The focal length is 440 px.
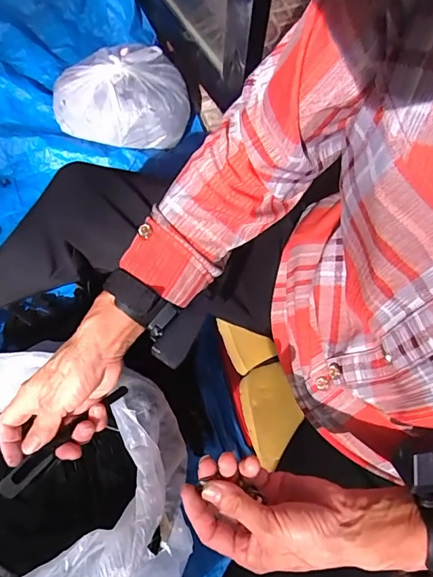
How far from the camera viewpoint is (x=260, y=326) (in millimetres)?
540

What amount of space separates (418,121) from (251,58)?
644 mm

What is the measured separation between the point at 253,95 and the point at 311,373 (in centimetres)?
23.8

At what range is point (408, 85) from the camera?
0.689ft

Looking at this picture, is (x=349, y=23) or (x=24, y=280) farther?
(x=24, y=280)

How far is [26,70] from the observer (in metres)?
1.047

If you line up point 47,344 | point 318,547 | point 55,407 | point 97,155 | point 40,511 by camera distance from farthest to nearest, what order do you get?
point 97,155 > point 47,344 > point 40,511 > point 55,407 > point 318,547

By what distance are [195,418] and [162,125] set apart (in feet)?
1.945

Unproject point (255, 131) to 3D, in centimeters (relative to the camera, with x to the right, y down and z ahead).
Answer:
(2.9, -11.5, 34.0)

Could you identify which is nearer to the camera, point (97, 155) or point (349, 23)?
point (349, 23)

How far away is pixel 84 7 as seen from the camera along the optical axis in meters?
1.075

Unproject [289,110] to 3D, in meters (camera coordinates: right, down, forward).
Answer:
(0.047, -0.115, 0.302)

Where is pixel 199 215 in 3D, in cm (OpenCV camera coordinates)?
(-1.4, -5.7, 36.1)

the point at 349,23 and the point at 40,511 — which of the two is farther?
the point at 40,511

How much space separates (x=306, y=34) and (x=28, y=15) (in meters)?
1.063

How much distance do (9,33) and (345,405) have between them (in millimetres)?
1140

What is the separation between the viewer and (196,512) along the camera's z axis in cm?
31.1

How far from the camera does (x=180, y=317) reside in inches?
15.47

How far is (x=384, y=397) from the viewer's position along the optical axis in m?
0.319

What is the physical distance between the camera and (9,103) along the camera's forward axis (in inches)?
39.25

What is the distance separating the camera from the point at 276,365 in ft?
1.802

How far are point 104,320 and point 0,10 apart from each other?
105.6cm

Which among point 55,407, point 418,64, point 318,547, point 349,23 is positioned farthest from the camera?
point 55,407
